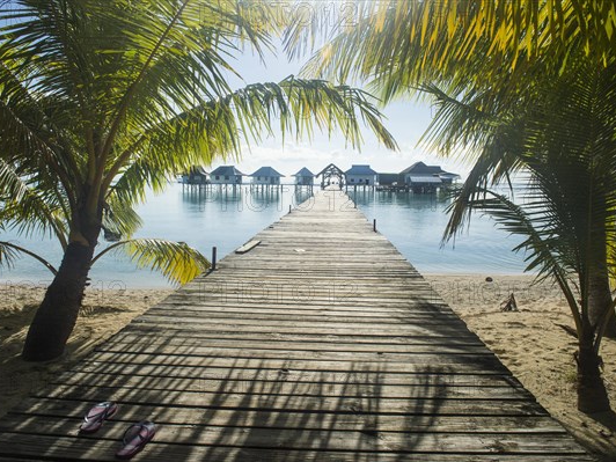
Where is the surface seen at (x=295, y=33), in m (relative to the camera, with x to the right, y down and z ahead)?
(-0.12, -2.02, 4.37)

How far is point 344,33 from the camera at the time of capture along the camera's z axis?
461 centimetres

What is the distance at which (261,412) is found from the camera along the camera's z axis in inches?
89.7

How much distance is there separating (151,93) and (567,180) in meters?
4.50

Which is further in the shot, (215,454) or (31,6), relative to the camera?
(31,6)

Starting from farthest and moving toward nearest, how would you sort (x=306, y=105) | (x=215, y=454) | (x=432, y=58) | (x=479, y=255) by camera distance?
(x=479, y=255)
(x=306, y=105)
(x=432, y=58)
(x=215, y=454)

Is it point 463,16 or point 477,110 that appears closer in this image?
point 463,16

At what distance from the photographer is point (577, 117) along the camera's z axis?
12.3 feet

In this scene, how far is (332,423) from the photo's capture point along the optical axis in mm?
2184

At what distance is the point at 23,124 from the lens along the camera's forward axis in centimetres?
478

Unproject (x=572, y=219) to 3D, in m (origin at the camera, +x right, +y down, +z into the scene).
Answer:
(2.49, -0.11, 4.01)

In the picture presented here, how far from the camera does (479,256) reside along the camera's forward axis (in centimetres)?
2682

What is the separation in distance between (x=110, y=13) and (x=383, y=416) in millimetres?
4445

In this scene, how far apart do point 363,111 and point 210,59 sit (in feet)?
6.83

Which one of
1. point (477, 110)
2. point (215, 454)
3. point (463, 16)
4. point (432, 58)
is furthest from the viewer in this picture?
point (477, 110)

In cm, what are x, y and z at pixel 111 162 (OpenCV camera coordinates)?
(-309, -108, 679)

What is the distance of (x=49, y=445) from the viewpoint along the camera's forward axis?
1.93 meters

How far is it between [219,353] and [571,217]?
3412 millimetres

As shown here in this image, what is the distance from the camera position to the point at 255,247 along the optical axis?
325 inches

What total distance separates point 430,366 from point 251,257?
182 inches

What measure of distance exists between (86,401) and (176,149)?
15.2 feet

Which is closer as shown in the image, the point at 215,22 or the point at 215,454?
the point at 215,454

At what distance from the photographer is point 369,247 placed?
27.3ft
